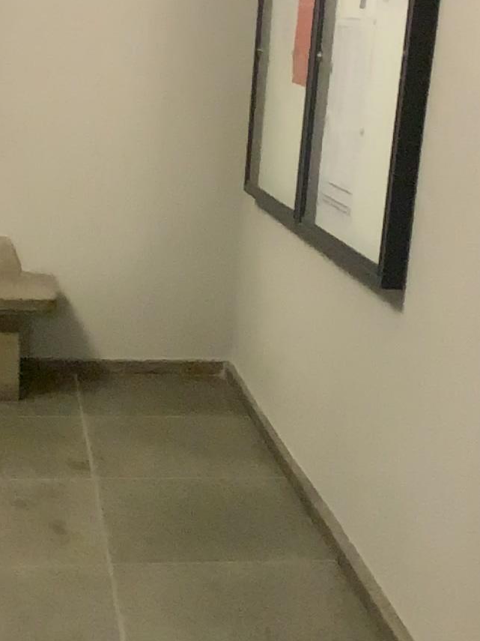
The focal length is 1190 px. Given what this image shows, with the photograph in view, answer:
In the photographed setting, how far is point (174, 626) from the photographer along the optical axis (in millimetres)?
3048

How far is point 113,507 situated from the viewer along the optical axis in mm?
3753

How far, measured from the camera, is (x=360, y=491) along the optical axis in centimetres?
341

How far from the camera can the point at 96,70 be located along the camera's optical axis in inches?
196

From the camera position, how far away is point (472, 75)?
8.89 ft

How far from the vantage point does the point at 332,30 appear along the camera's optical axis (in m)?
3.85

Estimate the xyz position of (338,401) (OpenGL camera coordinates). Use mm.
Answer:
(301, -249, -3655)

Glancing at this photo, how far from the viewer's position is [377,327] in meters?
3.31

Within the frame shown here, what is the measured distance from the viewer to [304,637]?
304cm

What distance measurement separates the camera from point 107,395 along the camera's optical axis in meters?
4.87
